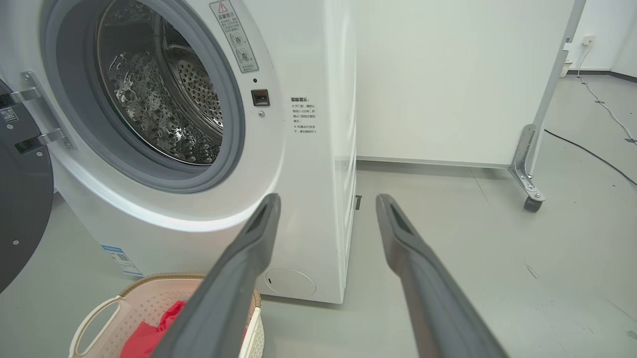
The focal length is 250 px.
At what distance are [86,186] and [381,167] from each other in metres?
0.913

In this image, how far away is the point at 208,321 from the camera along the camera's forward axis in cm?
5.4

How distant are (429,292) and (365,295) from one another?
552mm

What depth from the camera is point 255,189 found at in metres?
0.390

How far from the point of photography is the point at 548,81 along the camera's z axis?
2.206 ft

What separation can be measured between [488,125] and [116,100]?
994 millimetres

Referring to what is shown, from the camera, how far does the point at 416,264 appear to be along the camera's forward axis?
7.0 cm

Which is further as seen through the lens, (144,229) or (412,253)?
(144,229)

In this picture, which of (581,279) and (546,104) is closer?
(581,279)

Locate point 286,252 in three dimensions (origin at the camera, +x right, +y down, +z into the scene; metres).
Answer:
(-0.054, 0.134, 0.437)

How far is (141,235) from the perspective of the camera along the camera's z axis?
493 millimetres

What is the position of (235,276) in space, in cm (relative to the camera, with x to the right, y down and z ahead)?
(-2.2, 2.7, 6.5)

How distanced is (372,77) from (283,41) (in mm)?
595

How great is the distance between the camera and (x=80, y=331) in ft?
1.168

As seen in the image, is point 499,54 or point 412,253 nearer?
point 412,253

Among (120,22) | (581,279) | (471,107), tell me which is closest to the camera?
(120,22)

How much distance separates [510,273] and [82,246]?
1.217 m

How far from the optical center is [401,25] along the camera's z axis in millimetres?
679

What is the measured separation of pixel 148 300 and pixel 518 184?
114.8 centimetres

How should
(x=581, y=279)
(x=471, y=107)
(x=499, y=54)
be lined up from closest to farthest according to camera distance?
(x=581, y=279), (x=499, y=54), (x=471, y=107)

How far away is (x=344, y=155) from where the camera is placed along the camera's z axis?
0.400m

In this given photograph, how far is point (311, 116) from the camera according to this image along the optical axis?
28.9 cm

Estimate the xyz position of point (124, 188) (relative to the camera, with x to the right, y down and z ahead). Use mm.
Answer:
(-362, 20, 452)
